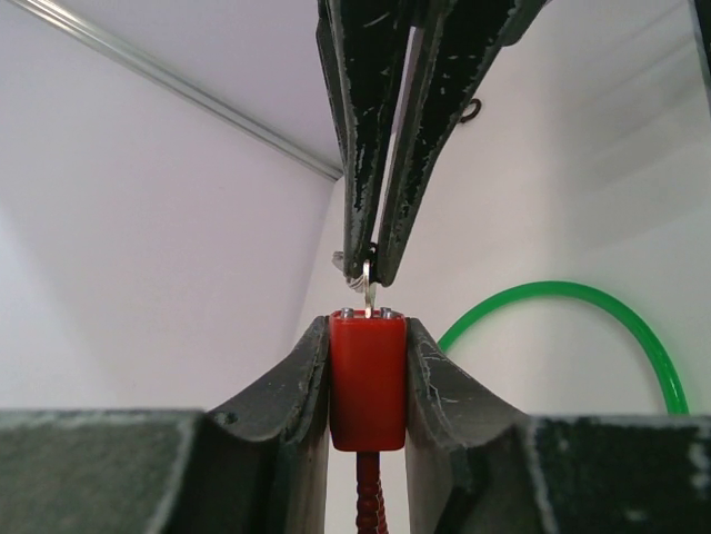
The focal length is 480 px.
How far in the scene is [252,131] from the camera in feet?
3.170

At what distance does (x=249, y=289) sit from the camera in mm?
871

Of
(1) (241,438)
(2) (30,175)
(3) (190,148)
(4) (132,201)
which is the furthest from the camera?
(3) (190,148)

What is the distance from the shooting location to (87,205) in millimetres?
766

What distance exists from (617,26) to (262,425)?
573mm

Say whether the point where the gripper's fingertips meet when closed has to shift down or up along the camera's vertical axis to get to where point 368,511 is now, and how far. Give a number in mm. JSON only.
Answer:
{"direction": "down", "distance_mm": 39}

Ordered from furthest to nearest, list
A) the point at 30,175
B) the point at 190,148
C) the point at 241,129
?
the point at 241,129 → the point at 190,148 → the point at 30,175

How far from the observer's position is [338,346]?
0.111 metres

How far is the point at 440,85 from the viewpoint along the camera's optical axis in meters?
0.095

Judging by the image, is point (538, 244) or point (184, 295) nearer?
point (538, 244)

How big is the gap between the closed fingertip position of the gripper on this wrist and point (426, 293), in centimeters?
43.6

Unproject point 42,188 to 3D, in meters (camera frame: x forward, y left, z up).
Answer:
(0.738, 0.471, 0.118)

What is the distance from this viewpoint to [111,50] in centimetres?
84.1

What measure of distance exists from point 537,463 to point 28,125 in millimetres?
913

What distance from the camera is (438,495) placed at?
6.6 cm

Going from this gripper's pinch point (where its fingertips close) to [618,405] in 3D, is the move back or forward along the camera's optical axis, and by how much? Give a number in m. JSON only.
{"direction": "forward", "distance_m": 0.175}

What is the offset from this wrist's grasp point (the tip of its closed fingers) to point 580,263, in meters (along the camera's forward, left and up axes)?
(0.252, -0.189, 0.021)

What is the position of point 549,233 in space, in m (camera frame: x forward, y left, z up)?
(0.446, -0.185, 0.032)

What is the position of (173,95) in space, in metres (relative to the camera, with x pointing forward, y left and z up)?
(0.905, 0.338, 0.321)

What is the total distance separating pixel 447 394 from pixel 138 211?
0.820 metres

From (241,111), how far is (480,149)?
0.544 metres

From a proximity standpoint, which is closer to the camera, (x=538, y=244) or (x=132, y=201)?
(x=538, y=244)

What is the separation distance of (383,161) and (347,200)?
0.042 ft

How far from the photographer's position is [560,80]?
52.5cm

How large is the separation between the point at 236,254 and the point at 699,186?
2.350 feet

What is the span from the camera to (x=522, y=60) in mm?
605

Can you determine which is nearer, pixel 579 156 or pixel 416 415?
pixel 416 415
